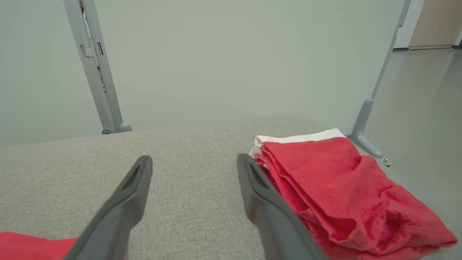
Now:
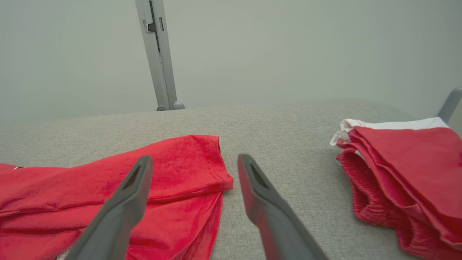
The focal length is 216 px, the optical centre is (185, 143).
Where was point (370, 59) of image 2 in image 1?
[293, 79]
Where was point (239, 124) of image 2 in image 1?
[173, 145]
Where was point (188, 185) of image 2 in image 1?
hidden
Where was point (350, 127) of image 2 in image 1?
[261, 143]
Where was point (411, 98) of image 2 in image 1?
[331, 110]
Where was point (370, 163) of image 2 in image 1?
[274, 175]
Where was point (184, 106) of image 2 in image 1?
[131, 128]
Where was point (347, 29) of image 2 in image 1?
[271, 53]
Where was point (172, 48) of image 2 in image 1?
[113, 71]
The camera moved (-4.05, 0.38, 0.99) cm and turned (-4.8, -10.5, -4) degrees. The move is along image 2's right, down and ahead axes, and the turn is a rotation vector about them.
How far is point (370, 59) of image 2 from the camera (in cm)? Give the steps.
In image 1: (293, 79)
Lens distortion: too large to triangulate
Estimated depth: about 61.8 cm
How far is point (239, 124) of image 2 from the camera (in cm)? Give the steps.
In image 1: (173, 145)
Lens distortion: small
Without the rotation = (173, 145) rotated by (4.8, 10.5, 4) degrees = (213, 127)
Shift in x = 213 - 239 = -26 px
Pixels from centre = 213 - 185 = 28 px
Depth = (focal length * move right - pixels from centre * move ahead) / shift = (216 * (-4.05) - 28 * 0.99) / (-26) = (-874.8 - 27.72) / (-26) = -902.52 / (-26) = 34.7 cm
